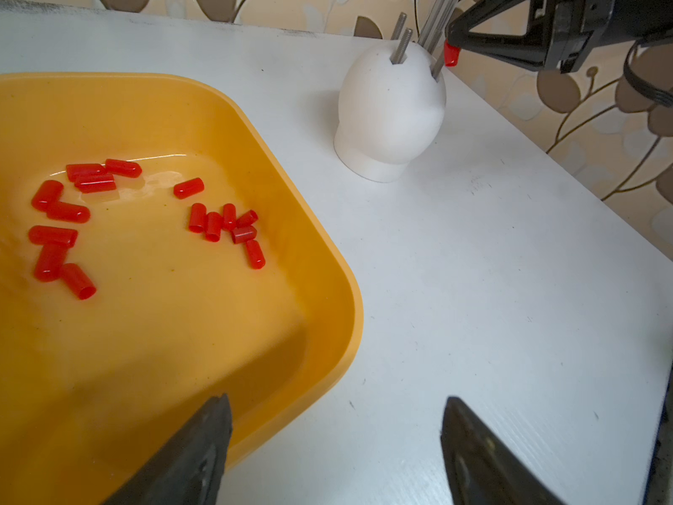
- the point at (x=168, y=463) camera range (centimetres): 7
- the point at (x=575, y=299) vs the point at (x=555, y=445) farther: point at (x=575, y=299)
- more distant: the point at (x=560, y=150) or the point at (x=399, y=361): point at (x=560, y=150)
